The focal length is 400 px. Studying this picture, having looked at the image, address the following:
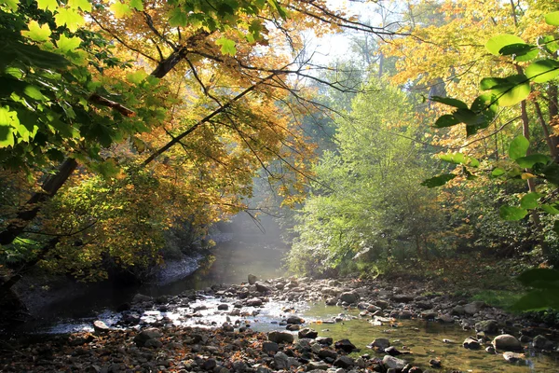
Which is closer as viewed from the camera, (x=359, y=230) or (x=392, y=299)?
(x=392, y=299)

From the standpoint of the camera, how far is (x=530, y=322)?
31.3ft

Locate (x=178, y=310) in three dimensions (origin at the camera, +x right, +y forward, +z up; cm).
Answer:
(-311, 1225, -380)

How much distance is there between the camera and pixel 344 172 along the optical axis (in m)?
18.3

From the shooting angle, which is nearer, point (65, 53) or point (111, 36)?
point (65, 53)

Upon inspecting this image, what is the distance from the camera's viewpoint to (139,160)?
8031 mm

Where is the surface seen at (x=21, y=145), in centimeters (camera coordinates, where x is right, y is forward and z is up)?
(-166, 257, 27)

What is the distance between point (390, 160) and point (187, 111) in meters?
10.9

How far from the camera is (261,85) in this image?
273 inches

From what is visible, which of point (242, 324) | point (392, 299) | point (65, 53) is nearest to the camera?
point (65, 53)

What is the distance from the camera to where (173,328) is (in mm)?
9602

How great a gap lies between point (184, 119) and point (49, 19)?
3.23 m

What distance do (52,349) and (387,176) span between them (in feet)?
42.4

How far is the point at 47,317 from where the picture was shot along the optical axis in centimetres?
1062

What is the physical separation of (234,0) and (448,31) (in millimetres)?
8679

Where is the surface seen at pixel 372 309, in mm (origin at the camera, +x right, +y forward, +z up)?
(2777, 11930, -3670)

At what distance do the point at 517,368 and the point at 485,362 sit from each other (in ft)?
1.68

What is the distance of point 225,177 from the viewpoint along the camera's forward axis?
8594 mm

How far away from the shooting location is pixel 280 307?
12.8 m

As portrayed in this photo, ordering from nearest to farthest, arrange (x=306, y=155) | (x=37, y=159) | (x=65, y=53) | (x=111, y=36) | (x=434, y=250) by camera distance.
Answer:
(x=65, y=53) → (x=37, y=159) → (x=111, y=36) → (x=306, y=155) → (x=434, y=250)

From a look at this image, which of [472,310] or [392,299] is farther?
[392,299]

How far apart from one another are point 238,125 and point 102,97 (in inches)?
221

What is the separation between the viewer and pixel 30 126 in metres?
1.61
